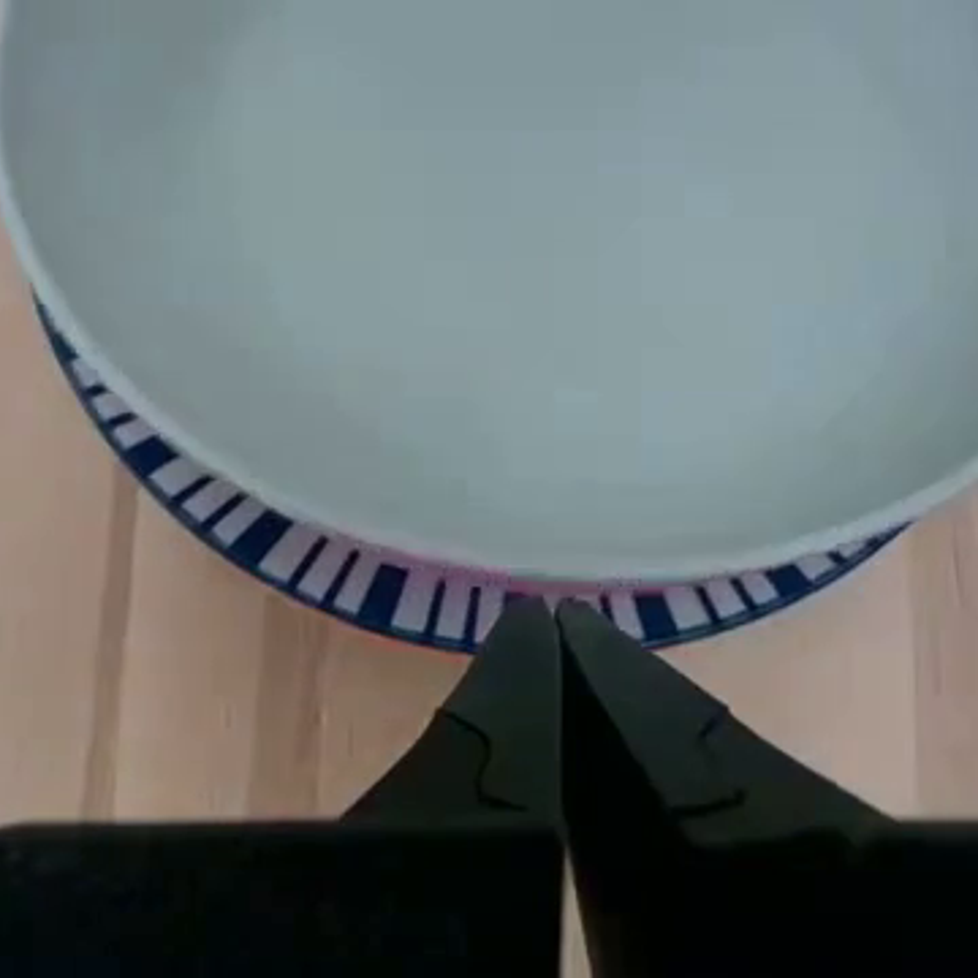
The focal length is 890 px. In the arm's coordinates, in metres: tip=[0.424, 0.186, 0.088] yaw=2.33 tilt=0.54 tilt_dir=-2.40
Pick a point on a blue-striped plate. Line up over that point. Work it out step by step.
Blue-striped plate: at (302, 566)
Where the gripper would land: (526, 646)
Offset right in the picture ≈ -0.044 m
Offset up in the picture ≈ 0.015 m
Picture right, in the arm's axes = (cos(yaw), sin(yaw)) = (cos(2.33), sin(2.33)) = (-0.688, 0.725)
Picture up, in the arm's axes = (-sin(yaw), cos(yaw)) = (-0.725, -0.688)
Move = offset right · picture right + offset up · picture up = -0.044 · (-0.688, 0.725) + 0.015 · (-0.725, -0.688) = (0.019, -0.042) m
Goal = tip + move = (0.424, 0.186) + (0.019, -0.042) = (0.443, 0.144) m
Distance to move = √(0.019² + (-0.042)²) = 0.046 m
Lined up already (within 0.02 m)? 0.046 ≥ 0.02, so no
